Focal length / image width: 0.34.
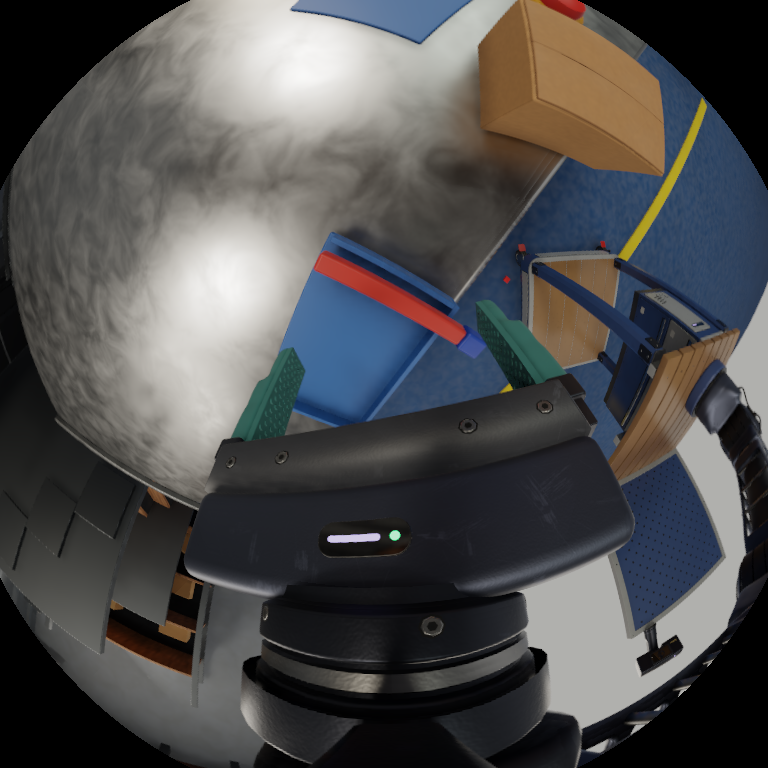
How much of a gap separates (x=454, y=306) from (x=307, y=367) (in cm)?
16.6

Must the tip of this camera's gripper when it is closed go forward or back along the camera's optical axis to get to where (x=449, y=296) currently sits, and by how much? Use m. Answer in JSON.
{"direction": "forward", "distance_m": 0.082}

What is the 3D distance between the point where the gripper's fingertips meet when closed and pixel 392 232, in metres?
0.112

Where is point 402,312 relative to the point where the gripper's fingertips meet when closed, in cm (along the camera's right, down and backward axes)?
(1.5, -3.0, -5.4)

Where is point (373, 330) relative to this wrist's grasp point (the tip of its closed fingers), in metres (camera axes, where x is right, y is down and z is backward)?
(-0.010, -0.025, -0.100)

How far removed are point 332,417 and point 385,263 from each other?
19.8 cm

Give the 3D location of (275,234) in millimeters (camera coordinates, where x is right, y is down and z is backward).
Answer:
(-97, -133, -191)

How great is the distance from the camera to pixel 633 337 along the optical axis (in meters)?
0.402

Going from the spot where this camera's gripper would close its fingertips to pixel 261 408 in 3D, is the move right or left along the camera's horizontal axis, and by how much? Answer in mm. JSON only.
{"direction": "left", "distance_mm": 57}

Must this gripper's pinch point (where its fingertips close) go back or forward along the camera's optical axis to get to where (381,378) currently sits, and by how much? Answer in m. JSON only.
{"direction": "forward", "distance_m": 0.138}

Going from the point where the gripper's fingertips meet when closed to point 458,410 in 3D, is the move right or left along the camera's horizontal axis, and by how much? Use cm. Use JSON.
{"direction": "right", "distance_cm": 1.9}

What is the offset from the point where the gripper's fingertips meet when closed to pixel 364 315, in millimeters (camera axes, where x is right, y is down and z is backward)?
(-19, -37, -89)

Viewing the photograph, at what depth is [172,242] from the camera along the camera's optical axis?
17.7 centimetres

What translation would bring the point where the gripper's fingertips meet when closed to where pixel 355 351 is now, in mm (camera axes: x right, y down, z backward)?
(-30, -6, -115)

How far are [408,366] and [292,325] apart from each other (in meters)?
0.124

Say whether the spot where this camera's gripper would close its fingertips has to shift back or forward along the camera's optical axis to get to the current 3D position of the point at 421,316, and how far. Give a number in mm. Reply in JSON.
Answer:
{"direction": "forward", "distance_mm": 56}

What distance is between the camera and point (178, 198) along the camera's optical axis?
14.9 centimetres

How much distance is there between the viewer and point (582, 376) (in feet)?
4.589

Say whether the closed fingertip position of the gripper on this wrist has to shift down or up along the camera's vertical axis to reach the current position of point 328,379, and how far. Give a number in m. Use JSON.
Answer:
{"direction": "down", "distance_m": 0.023}

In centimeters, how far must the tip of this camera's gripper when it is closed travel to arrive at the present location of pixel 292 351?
5.6
